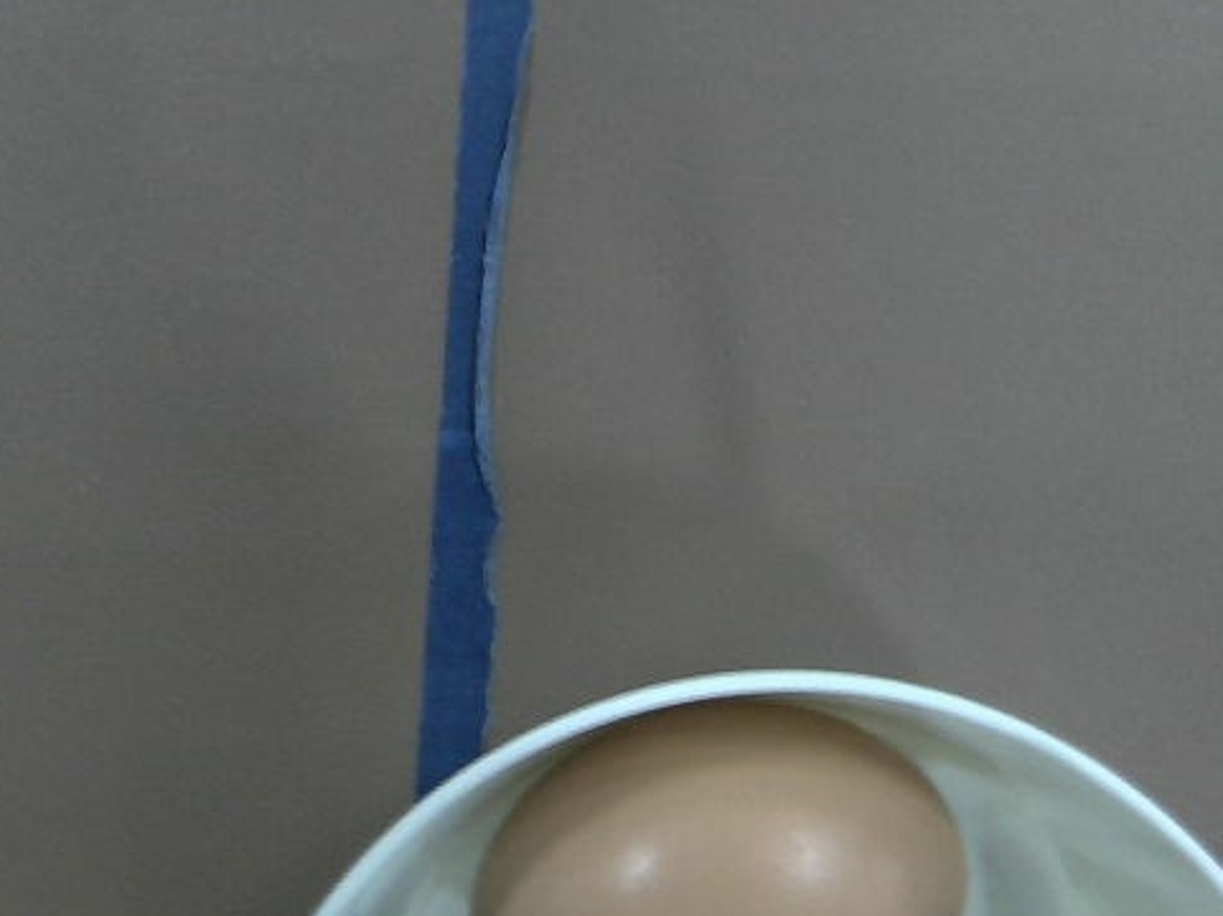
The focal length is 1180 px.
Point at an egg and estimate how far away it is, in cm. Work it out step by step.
Pixel: (731, 825)
Endpoints: (502, 826), (954, 826)
Apparent size = 954 - 502 = 452 px
True size: about 5.7 cm
Distance from the camera = focal length * true size / apparent size = 1180 * 5.7 / 452 = 14.9 cm
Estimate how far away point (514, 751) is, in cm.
14.8
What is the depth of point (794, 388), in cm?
17.5
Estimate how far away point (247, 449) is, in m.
0.17
